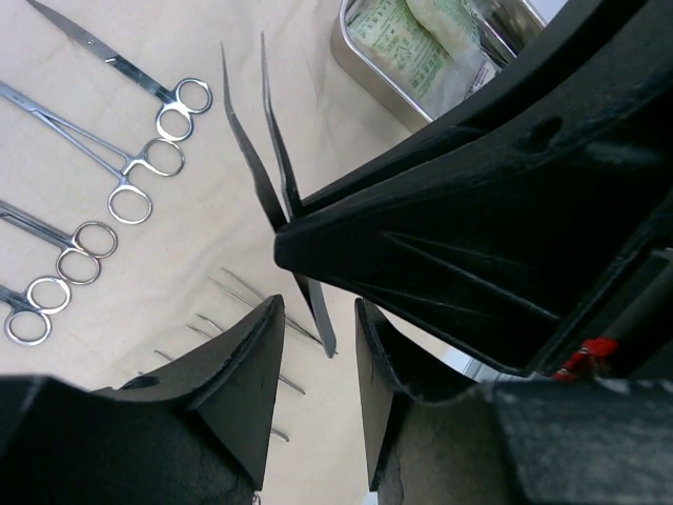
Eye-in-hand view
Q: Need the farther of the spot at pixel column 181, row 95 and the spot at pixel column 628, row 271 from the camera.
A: spot at pixel column 181, row 95
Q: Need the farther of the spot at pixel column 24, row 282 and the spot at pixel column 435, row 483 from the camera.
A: spot at pixel column 24, row 282
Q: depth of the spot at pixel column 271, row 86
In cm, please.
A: 34.4
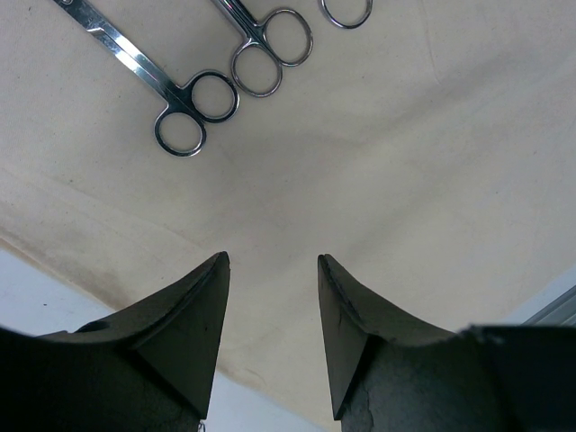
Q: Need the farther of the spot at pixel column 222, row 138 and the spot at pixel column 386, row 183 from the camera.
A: spot at pixel column 386, row 183
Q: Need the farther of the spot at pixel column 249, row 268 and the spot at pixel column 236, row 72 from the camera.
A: spot at pixel column 249, row 268
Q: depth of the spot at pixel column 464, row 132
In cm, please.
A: 23.5
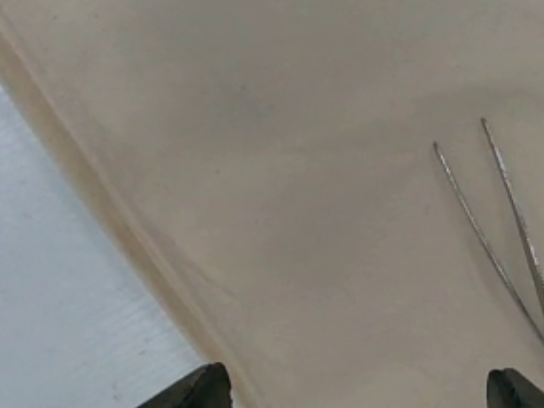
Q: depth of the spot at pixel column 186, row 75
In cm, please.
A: 27.8
